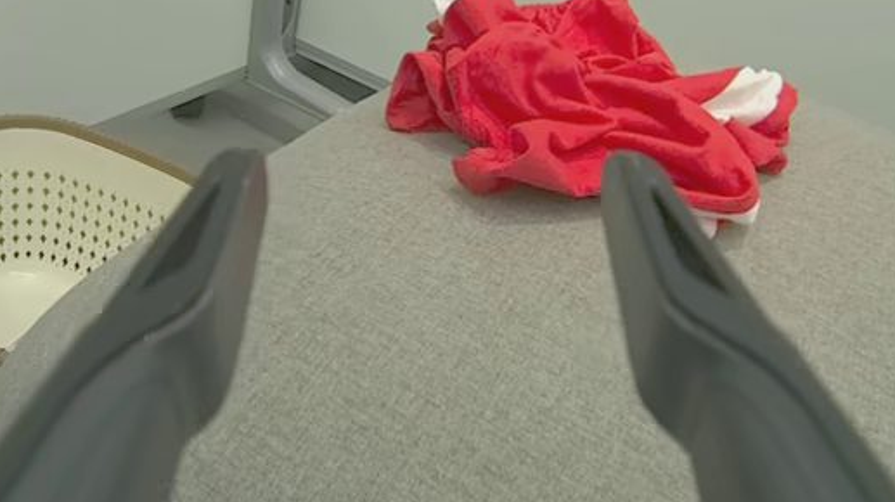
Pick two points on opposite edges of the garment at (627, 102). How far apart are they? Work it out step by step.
True size ≈ 21.2 cm
Edge pixels: (400, 63), (788, 131)
Size in pixels = √((788 - 400)² + (131 - 63)²) = 394 px
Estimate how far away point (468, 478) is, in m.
0.257
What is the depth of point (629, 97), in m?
0.406
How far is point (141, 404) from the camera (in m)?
0.072
